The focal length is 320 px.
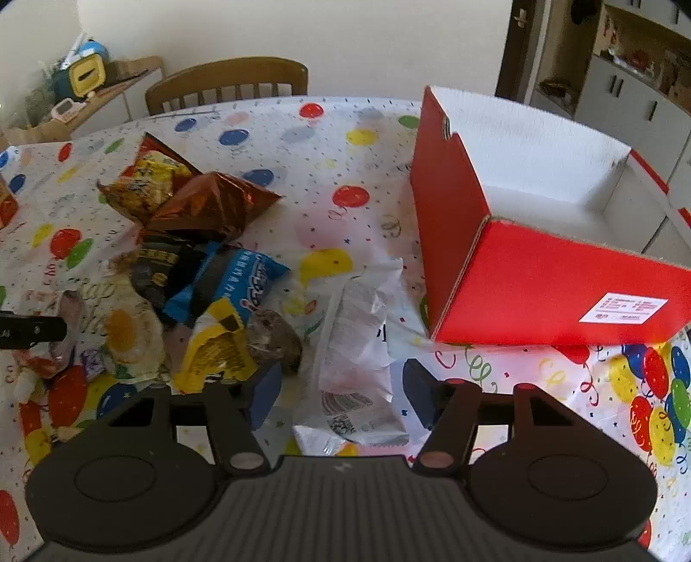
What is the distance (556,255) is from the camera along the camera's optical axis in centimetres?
13.0

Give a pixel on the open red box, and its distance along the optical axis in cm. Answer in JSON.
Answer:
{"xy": [539, 285], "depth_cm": 14.9}

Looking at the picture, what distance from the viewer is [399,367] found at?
196 mm

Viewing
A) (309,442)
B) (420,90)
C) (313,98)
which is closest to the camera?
(309,442)

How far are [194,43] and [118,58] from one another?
13.23 inches

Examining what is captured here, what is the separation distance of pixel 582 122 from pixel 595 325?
2.457 meters

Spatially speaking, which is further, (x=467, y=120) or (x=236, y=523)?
(x=467, y=120)

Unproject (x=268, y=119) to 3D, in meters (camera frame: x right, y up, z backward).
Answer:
(-0.110, 0.254, -0.430)

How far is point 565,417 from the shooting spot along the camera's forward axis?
63 mm

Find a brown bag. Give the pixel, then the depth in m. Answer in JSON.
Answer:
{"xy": [212, 207], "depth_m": 0.218}

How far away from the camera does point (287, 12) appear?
77.8 centimetres

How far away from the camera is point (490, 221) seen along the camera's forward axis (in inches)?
4.95

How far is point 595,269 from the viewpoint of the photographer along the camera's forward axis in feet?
0.432

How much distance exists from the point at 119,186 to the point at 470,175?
276mm

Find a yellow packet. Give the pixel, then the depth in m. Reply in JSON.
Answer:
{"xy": [215, 350], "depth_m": 0.165}

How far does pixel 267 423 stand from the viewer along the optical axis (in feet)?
0.571

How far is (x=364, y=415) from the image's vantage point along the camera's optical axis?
14.4 cm

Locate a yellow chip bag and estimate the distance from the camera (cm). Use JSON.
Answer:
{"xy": [146, 185], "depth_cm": 23.7}

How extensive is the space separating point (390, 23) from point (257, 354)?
3.830ft

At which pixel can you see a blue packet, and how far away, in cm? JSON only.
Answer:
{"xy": [242, 285], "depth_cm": 20.0}

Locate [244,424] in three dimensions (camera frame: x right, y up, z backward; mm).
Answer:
(-23, -32, -69)
